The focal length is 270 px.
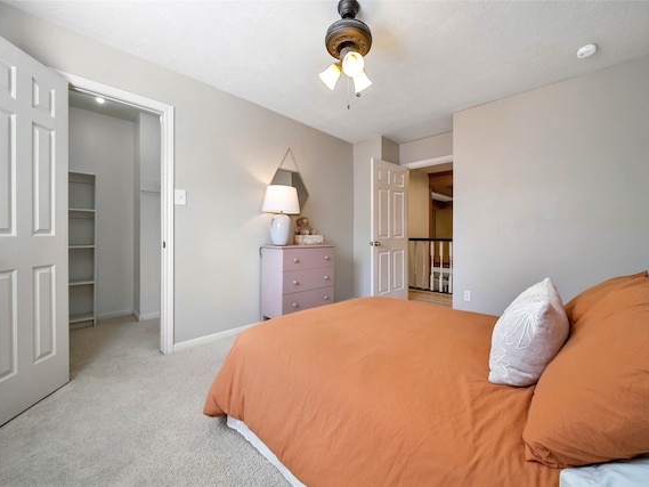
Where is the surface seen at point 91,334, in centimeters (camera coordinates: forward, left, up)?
(283, 229, -91)

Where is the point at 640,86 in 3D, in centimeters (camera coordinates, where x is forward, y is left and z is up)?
(195, -245, 122)

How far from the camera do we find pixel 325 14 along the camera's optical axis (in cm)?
168

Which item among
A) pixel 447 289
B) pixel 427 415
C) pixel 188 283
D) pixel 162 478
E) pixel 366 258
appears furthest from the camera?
pixel 447 289

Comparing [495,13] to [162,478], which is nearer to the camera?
[162,478]

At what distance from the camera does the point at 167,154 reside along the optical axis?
7.77 feet

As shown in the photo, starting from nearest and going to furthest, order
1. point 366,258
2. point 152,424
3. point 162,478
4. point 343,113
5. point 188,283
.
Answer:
point 162,478 → point 152,424 → point 188,283 → point 343,113 → point 366,258

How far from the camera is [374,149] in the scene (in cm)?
382

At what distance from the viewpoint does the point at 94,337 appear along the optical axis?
2769mm

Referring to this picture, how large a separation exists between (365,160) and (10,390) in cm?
387

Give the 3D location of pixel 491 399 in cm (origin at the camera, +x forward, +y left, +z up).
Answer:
(74, -48, -44)

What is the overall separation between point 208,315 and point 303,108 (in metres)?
2.33

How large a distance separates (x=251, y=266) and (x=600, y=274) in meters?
3.18

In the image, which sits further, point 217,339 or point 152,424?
point 217,339

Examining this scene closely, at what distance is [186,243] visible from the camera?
248 cm

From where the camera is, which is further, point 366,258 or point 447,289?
point 447,289

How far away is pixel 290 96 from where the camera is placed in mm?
2712

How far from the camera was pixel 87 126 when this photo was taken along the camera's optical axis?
319 centimetres

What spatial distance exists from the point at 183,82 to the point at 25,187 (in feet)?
4.64

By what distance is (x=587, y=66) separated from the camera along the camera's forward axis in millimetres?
2090

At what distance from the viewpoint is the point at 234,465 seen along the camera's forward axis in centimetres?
119

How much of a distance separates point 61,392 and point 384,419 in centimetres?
215

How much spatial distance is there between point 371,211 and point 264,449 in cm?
278
